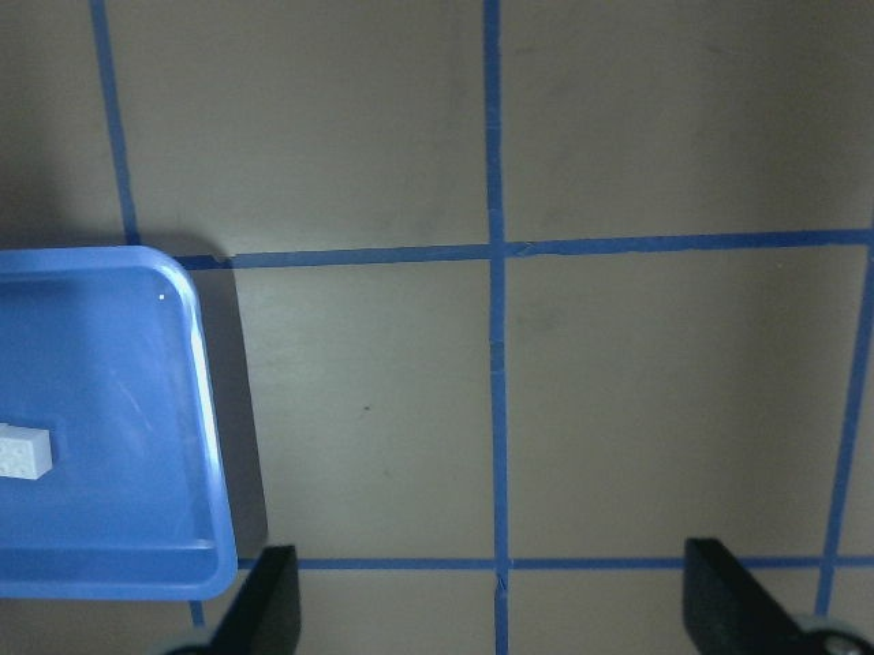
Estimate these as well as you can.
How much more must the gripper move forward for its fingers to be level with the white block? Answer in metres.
0.288 meters
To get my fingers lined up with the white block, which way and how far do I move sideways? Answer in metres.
Left: 0.311 meters
